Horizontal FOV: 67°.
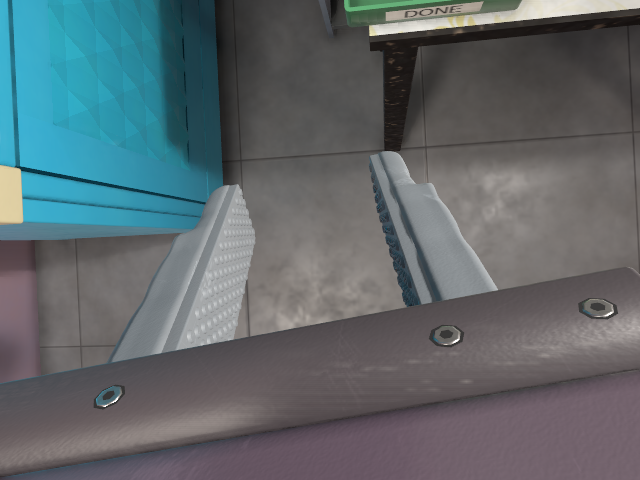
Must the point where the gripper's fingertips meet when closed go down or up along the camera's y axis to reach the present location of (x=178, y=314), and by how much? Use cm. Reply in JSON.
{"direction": "down", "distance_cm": 3.3}

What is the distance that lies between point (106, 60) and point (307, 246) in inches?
22.85

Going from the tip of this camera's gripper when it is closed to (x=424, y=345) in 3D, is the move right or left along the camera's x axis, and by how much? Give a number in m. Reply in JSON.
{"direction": "right", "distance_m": 0.018}

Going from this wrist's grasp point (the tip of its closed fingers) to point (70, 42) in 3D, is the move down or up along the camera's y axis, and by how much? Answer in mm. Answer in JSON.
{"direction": "up", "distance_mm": 215}

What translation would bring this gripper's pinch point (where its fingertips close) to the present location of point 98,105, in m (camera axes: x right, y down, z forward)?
(-0.279, -0.156, 0.434)

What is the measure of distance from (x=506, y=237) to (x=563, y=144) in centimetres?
22.8

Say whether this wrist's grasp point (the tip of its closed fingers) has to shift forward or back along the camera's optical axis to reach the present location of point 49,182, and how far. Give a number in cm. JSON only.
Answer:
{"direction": "forward", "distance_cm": 33.2}

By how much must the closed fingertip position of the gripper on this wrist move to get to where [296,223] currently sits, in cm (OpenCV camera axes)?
(-5.0, -2.2, 91.7)

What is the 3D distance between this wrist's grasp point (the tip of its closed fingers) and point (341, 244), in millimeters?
905

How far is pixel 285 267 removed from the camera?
3.628 feet

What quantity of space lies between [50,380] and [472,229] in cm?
104.2

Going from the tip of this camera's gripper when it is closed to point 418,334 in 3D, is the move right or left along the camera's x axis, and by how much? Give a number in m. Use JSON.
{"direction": "right", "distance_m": 0.018}

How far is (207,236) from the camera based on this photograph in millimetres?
143

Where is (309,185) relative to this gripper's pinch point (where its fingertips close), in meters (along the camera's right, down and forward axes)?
(-0.020, -0.107, 0.912)

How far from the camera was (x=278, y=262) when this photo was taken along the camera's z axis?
1.108 meters

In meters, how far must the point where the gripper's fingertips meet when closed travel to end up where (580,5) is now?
0.309

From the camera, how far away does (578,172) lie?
1.021 m

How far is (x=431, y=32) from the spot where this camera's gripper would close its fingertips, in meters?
0.256

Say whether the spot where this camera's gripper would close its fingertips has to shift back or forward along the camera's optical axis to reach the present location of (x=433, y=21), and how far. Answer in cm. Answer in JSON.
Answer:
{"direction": "forward", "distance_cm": 19.1}

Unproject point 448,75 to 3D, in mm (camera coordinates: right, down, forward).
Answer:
(280, -358, 1055)
